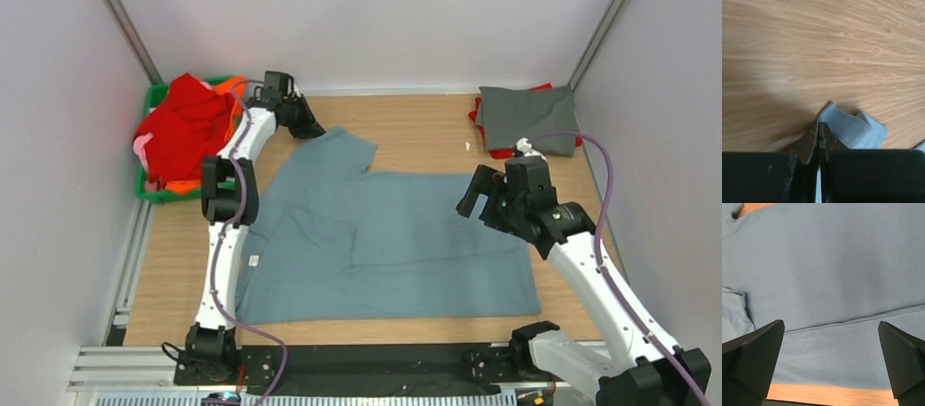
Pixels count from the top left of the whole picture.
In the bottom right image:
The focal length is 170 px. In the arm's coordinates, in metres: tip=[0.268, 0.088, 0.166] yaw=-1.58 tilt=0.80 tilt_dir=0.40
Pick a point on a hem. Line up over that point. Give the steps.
Hem: at (866, 319)
Spot straight below the gripper: (864, 302)
Error right in the image ≈ 0.005 m
Error up in the image ≈ -0.030 m
Image right, in the arm's axes = (cos(yaw), sin(yaw)) = (cos(-1.58), sin(-1.58)) = (-0.009, -1.000)
Image up, in the arm's axes = (-sin(yaw), cos(yaw)) = (1.000, -0.009)
Move = error right · image right + error up · image up = 0.005 · (-0.009, -1.000) + (-0.030) · (1.000, -0.009) = (-0.030, -0.005) m
Target = tip + move = (0.268, 0.088) + (-0.030, -0.005) = (0.238, 0.083) m
Distance to move = √((-0.030)² + (-0.005)²) = 0.030 m
Lined up before the move (within 0.02 m)? 0.030 ≥ 0.02, so no
